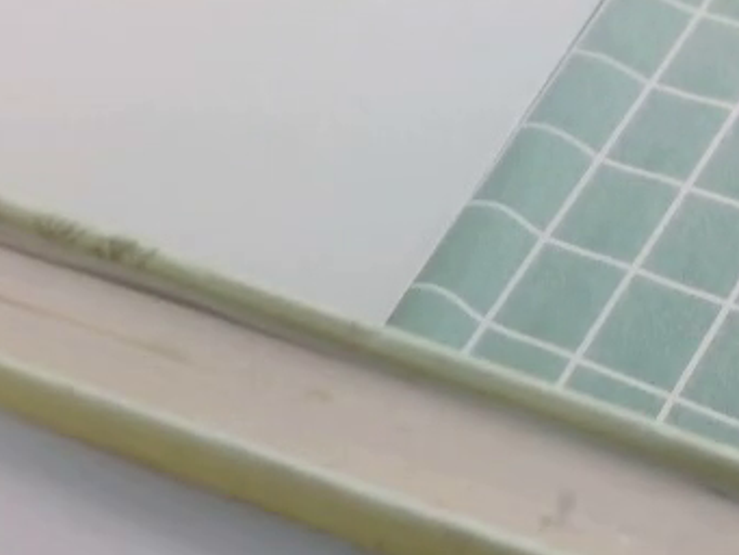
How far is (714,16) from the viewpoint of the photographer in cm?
64.3

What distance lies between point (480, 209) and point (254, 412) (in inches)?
15.56

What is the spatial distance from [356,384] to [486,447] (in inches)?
0.91

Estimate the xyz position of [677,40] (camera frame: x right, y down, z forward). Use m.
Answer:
(0.147, -0.113, 0.636)

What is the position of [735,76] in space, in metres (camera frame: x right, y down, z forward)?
(0.169, -0.092, 0.613)

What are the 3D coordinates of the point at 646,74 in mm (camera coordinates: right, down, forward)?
(130, -95, 623)

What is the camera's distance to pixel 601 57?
25.05 inches

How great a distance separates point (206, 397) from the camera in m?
0.198

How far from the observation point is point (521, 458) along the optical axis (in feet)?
0.594

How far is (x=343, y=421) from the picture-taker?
0.190 m

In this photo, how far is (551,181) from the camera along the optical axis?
0.588 metres

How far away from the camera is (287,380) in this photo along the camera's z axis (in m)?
0.198

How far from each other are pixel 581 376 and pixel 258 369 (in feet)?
1.089

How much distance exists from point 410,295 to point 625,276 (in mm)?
89

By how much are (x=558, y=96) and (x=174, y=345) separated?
1.453 feet

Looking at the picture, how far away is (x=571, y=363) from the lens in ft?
1.707

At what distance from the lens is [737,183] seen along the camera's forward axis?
22.42 inches
